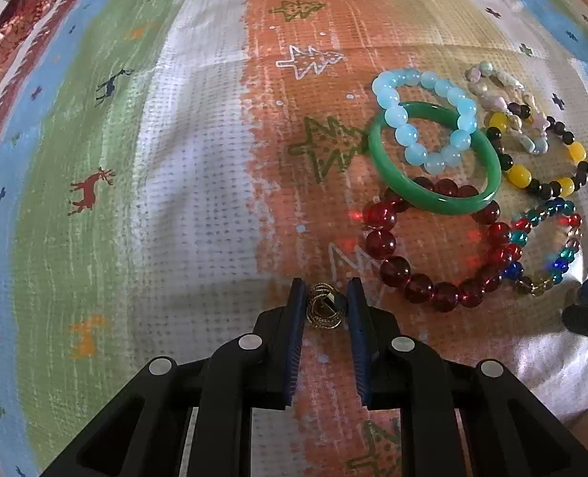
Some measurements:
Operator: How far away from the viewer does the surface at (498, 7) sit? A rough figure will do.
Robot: Roughly 171 millimeters from the viewpoint.
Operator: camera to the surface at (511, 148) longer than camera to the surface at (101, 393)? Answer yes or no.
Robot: yes
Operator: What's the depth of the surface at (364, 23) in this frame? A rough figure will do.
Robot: The camera is 166 millimeters from the surface at (364, 23).
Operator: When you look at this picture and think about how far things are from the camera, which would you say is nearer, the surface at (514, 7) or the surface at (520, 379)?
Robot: The surface at (520, 379) is the nearer one.
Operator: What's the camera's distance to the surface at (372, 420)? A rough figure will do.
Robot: 103 millimeters or so.
